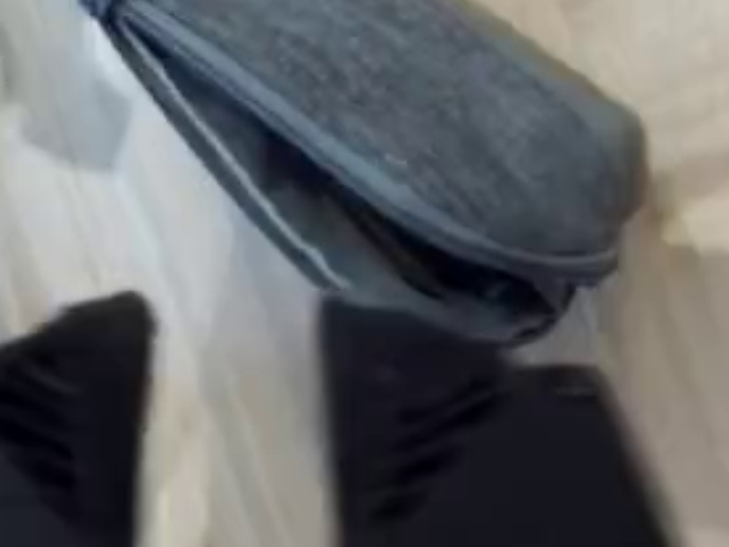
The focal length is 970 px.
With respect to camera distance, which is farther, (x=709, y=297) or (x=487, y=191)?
(x=709, y=297)

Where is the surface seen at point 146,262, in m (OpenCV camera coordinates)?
(-0.101, -0.005, 0.439)

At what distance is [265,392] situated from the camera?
0.42 m

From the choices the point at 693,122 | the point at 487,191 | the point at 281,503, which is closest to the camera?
the point at 487,191

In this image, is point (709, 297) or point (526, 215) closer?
point (526, 215)

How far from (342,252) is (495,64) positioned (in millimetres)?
75

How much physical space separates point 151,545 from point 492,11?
0.981 feet

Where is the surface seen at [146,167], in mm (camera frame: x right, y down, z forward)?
(-99, -48, 429)

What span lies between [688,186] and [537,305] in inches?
2.46

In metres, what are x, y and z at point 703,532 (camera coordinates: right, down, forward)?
(0.111, 0.086, 0.343)

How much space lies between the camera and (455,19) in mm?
310

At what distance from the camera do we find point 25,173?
469 mm

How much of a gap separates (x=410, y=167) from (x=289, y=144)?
0.04 m

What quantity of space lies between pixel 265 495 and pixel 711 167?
230mm

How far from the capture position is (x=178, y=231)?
42.7 centimetres

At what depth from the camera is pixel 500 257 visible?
27.1cm

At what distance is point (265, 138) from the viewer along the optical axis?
0.29 meters

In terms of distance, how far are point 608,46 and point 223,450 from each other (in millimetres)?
238

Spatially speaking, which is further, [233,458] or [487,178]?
[233,458]

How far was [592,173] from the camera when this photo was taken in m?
0.29

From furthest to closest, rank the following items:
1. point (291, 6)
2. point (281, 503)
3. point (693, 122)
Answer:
1. point (281, 503)
2. point (693, 122)
3. point (291, 6)

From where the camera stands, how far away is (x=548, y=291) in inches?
12.19

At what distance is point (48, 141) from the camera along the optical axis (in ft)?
1.50
